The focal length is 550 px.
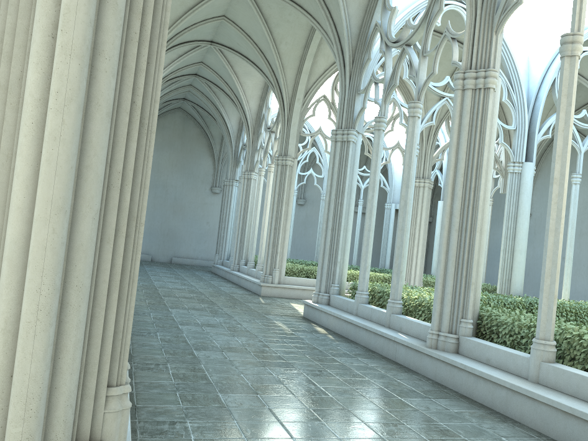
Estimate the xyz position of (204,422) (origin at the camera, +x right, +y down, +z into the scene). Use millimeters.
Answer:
(-722, 1625, 4426)

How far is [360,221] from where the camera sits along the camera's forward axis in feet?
85.8

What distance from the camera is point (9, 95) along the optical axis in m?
2.20

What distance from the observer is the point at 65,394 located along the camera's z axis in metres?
2.16

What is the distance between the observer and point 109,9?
2222mm

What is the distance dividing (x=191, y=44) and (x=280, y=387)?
45.2ft

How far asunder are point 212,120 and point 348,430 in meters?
21.9

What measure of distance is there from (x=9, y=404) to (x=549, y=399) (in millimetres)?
4631

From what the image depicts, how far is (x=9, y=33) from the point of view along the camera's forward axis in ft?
7.32

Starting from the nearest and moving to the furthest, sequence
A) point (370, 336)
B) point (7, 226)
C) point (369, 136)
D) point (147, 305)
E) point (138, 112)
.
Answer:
point (7, 226), point (138, 112), point (370, 336), point (147, 305), point (369, 136)

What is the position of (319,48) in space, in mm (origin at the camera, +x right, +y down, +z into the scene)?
(704, -4815, 15455)

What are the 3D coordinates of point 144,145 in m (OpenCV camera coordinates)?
(-0.65, -0.33, 2.42)

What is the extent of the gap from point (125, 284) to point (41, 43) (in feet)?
3.35

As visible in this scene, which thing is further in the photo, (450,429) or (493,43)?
(493,43)

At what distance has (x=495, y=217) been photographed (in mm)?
26501

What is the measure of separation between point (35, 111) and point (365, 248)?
27.6 feet

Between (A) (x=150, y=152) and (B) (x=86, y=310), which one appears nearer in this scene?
(B) (x=86, y=310)

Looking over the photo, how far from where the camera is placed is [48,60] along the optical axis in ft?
7.05

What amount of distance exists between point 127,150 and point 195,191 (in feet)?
85.5

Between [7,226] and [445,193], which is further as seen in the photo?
[445,193]

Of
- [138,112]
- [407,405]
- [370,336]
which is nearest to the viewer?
[138,112]

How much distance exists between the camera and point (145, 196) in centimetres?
245

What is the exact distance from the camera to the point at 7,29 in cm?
223
